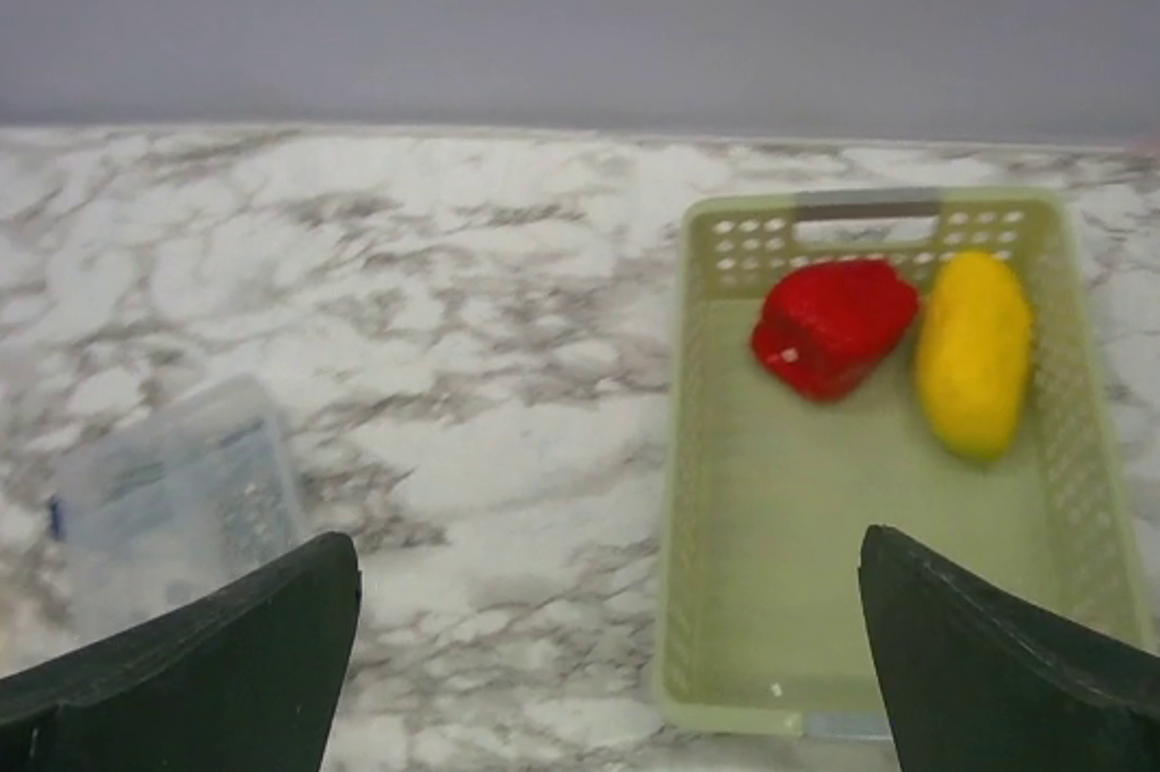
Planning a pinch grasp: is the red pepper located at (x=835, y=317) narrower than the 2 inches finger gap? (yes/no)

no

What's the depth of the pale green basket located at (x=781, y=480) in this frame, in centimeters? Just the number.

49.2

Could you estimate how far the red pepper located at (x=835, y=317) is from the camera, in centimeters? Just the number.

46.5

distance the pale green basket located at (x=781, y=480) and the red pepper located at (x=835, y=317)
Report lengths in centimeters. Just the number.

9.8

